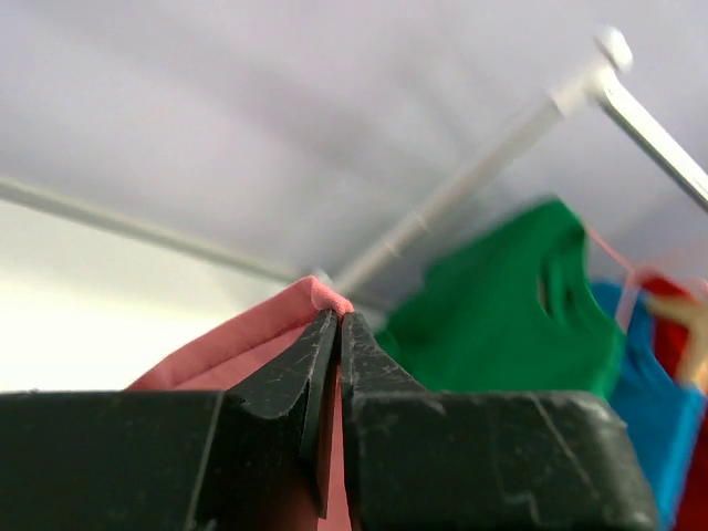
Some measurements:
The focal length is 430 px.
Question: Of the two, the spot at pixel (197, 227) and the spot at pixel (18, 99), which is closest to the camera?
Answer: the spot at pixel (18, 99)

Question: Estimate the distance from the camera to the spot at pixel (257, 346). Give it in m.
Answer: approximately 0.155 metres

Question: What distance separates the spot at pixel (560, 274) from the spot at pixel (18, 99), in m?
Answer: approximately 0.656 metres

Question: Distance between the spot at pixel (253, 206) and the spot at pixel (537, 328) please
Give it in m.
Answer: approximately 0.421 metres

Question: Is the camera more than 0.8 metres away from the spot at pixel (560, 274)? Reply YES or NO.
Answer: NO

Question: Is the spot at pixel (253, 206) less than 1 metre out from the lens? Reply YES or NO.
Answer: YES

